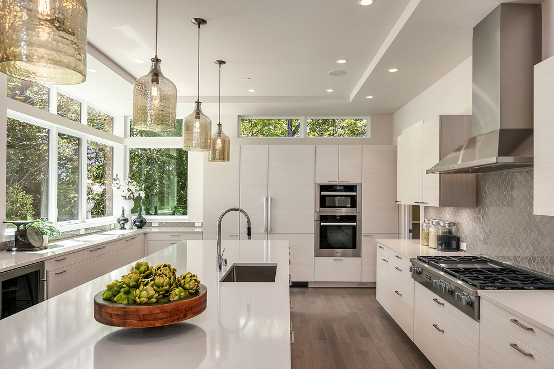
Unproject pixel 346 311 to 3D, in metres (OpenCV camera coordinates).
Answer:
(0.81, 1.47, 4.20)

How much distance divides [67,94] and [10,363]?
14.0 ft

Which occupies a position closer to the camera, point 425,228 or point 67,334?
point 67,334

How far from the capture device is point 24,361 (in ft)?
3.47

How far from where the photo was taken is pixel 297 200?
5.28m

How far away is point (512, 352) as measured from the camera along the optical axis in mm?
1720

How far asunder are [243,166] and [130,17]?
9.11 feet

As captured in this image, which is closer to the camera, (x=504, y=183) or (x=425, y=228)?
(x=504, y=183)

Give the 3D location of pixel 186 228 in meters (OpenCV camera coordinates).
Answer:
(-1.36, 0.67, 5.43)

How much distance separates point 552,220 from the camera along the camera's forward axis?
2219 millimetres

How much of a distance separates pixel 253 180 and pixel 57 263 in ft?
8.97

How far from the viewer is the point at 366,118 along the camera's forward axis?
5.86 metres

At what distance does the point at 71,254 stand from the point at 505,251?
12.3 ft

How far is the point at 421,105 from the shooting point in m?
4.45

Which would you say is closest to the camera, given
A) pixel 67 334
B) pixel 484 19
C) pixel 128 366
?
pixel 128 366

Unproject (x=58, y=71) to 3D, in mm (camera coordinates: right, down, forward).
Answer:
(-683, -354, 1129)

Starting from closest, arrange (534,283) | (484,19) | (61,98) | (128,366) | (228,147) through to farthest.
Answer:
(128,366), (534,283), (484,19), (228,147), (61,98)

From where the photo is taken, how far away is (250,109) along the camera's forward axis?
5449 millimetres

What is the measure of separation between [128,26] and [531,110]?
3.08 metres

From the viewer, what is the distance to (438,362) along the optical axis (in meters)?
2.53

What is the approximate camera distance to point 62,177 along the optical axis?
14.8 feet

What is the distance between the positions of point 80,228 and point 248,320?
407cm

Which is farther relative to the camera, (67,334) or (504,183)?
(504,183)
